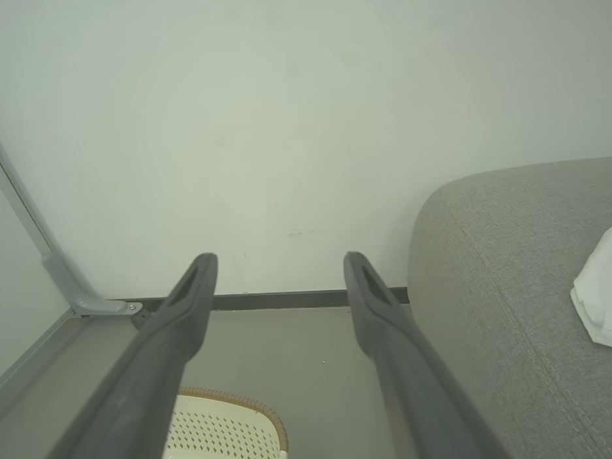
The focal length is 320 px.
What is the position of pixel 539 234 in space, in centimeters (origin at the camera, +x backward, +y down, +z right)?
(-33.2, 0.5, 24.0)

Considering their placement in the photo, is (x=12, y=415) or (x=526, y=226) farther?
(x=12, y=415)

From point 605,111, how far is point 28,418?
4.089 feet

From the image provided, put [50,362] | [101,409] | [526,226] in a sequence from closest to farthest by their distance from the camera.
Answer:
1. [101,409]
2. [526,226]
3. [50,362]

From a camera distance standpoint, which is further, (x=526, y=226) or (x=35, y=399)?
(x=35, y=399)

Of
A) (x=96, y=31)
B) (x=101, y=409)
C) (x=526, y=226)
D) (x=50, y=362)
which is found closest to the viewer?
(x=101, y=409)

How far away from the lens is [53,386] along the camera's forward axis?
690 mm

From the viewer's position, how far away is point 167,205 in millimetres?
714

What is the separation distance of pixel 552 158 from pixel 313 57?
0.44 metres

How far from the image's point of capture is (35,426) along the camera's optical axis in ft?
1.97

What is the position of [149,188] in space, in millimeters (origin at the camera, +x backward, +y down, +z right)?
(-698, -92, -346)

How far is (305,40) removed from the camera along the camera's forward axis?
52.8 centimetres

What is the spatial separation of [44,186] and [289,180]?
1.957ft

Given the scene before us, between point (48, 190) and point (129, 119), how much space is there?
1.041ft

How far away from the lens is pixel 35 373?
0.71 metres

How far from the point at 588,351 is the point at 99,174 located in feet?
2.76

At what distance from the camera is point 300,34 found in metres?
0.53

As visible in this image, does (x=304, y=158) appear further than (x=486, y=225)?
Yes

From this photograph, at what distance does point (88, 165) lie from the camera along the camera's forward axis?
0.69m

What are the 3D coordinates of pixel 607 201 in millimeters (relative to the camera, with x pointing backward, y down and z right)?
(-347, -31, 327)

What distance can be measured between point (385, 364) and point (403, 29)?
0.56 m

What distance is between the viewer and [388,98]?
553mm

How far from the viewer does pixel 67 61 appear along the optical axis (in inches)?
23.10
